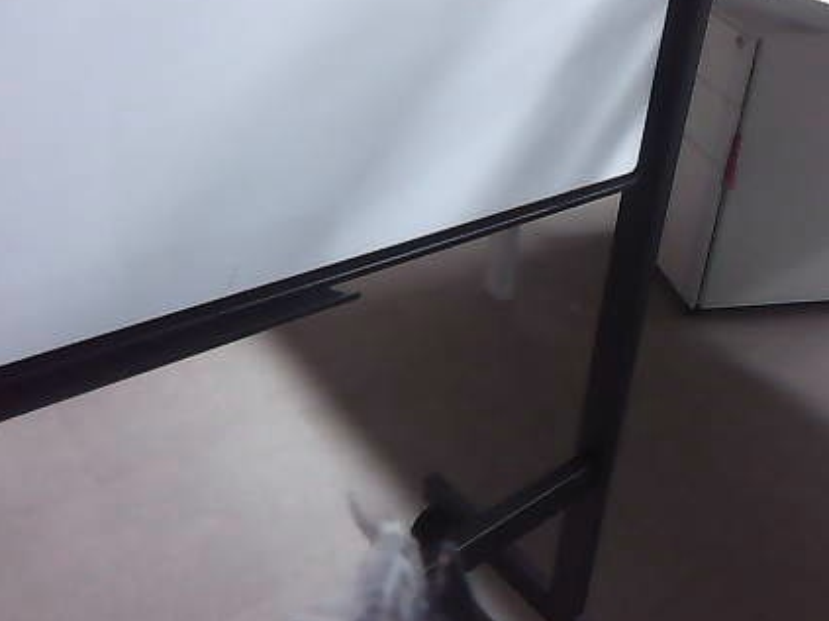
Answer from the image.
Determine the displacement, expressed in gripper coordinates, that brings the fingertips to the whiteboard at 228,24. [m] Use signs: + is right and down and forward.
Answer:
(-0.135, 0.050, 0.375)
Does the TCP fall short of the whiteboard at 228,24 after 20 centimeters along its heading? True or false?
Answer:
true
